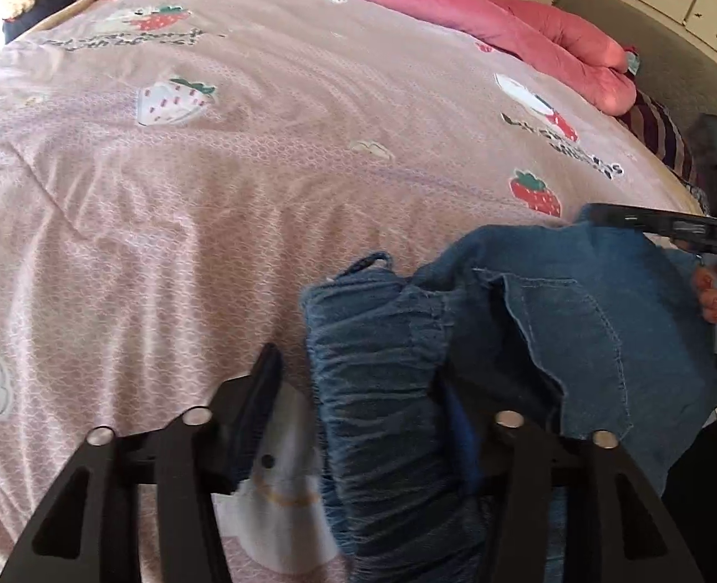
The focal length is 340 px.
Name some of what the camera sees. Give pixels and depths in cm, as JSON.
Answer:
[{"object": "pink bedcover", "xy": [185, 222], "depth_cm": 14.0}, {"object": "denim pants", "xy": [573, 339], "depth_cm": 15.3}]

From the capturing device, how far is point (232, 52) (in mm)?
250

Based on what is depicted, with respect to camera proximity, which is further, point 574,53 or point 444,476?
point 574,53

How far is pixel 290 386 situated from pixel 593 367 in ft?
0.504

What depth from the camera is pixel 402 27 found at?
42.3cm

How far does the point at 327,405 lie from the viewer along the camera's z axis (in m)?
0.099

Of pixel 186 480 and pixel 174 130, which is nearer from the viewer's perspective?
pixel 186 480

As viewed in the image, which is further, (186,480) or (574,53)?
(574,53)

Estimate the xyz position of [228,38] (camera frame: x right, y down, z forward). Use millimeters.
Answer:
(-137, -266, 269)

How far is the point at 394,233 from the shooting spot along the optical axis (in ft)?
0.585

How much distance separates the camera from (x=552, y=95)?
476mm

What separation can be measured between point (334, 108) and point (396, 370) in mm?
215

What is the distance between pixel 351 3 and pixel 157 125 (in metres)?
0.492

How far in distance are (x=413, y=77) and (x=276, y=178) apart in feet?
0.805

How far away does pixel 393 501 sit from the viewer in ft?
0.290

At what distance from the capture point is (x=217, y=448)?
6.9cm

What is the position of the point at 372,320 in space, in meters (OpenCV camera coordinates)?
(0.004, 0.010, 0.111)

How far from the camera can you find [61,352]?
0.092 meters
